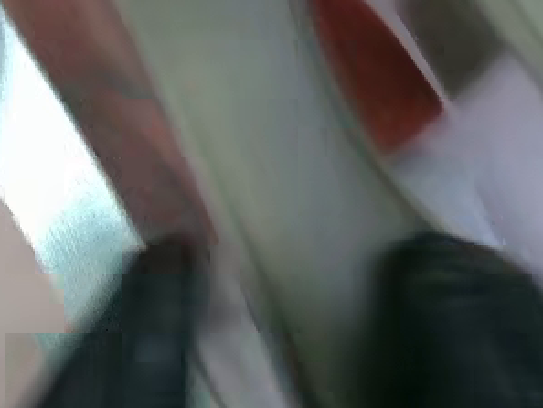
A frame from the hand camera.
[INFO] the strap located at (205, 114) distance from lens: 8.5 cm.
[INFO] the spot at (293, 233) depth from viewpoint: 8.4 cm.
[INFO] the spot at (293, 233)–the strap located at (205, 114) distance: 1.7 cm.
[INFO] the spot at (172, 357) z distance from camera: 7.0 cm.
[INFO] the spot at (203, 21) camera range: 8.7 cm.
